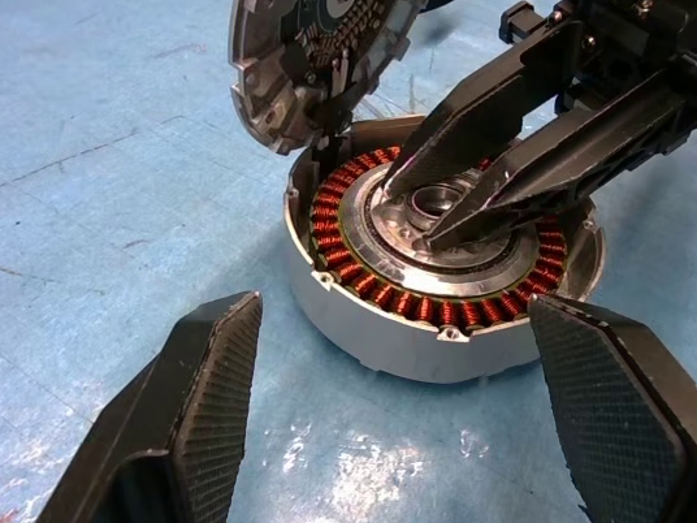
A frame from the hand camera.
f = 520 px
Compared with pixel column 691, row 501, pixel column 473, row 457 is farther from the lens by 3 inches.
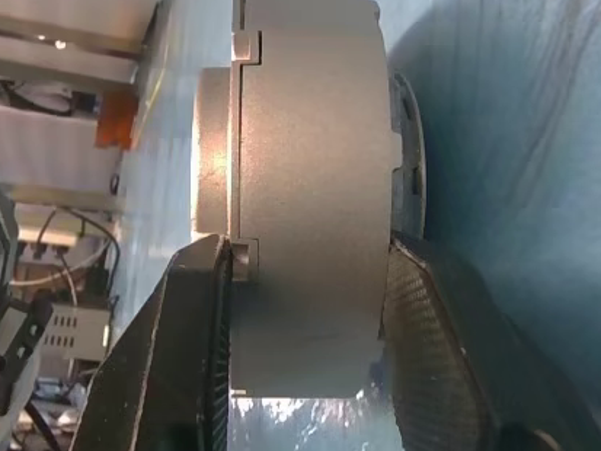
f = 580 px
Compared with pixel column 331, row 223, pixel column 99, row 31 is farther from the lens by 34 inches.
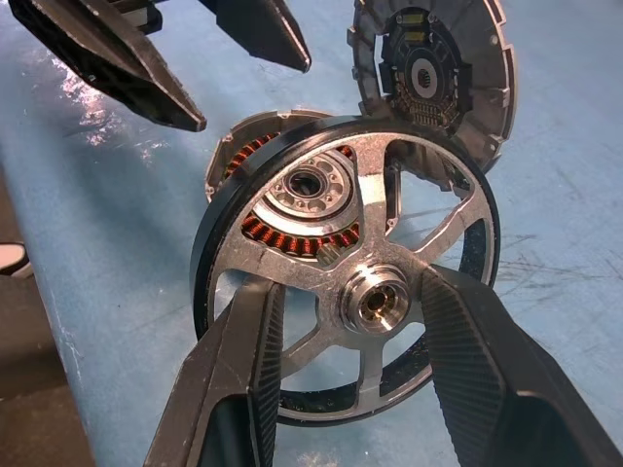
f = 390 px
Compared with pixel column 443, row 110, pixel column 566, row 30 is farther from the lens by 8 inches.
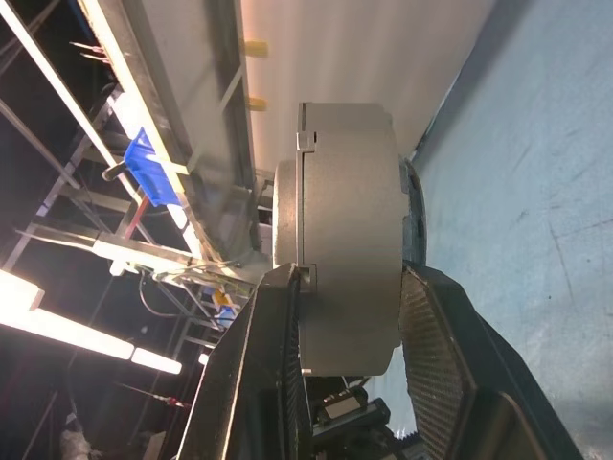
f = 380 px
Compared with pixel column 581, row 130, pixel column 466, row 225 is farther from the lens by 6 inches.
